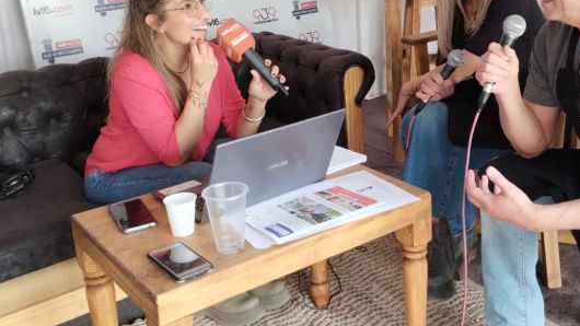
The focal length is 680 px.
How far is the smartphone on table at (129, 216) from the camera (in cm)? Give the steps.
Edges: (113, 220), (149, 210)
Actual span ≈ 8.6 cm
Span in the image = sqrt((149 - 113)^2 + (220 - 210)^2) = 37 px
Depth = focal length * actual span / span in the image = 680 * 8.6 / 37 = 158.1 cm
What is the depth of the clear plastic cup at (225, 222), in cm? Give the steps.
Edges: (222, 181), (237, 253)
Actual span ≈ 14.7 cm
Span in the image = sqrt((237 - 222)^2 + (253 - 181)^2) = 74 px
Depth = focal length * actual span / span in the image = 680 * 14.7 / 74 = 135.1 cm
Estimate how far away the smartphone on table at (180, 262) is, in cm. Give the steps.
Edges: (147, 254), (213, 268)
Actual span ≈ 13.1 cm
Span in the image = sqrt((213 - 147)^2 + (268 - 254)^2) = 67 px
Depth = focal length * actual span / span in the image = 680 * 13.1 / 67 = 133.0 cm
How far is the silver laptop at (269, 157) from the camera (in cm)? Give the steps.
Edges: (210, 182), (336, 145)
Actual span ≈ 29.7 cm
Span in the image = sqrt((336 - 210)^2 + (182 - 145)^2) = 131 px
Depth = focal length * actual span / span in the image = 680 * 29.7 / 131 = 154.2 cm
